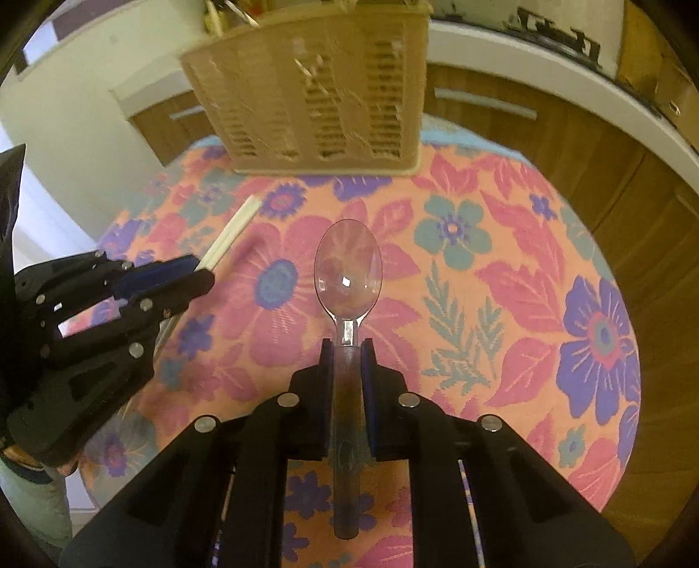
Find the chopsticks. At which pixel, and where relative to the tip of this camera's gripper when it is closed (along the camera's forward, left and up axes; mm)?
[232,236], offset (26, 74, 67)

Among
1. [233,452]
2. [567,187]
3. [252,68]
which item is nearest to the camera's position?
[233,452]

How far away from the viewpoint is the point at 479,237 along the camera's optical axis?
0.181 metres

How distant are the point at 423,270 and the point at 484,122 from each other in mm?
280

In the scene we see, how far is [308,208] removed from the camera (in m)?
0.209

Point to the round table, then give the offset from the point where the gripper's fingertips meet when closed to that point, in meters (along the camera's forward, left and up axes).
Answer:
(524, 284), offset (0.031, -0.123, 0.036)

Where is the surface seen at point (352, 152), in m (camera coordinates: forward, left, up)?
(0.201, -0.003, 0.108)

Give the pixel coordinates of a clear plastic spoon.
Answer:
[348,271]

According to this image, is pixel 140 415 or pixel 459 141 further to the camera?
pixel 459 141

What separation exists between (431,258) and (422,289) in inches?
0.96

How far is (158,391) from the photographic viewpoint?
154 mm

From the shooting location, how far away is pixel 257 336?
0.166 metres

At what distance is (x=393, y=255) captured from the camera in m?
0.182

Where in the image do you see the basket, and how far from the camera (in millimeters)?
(315, 88), 147 millimeters

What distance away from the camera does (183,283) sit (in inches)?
5.04

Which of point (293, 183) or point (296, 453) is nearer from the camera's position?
point (296, 453)

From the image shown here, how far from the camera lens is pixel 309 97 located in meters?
0.155

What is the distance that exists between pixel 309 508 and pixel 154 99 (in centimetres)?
64.1

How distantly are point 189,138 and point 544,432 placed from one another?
0.688 meters

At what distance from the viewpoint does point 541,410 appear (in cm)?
12.3

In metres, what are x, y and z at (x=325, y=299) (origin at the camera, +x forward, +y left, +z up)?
(0.137, 0.012, -0.007)
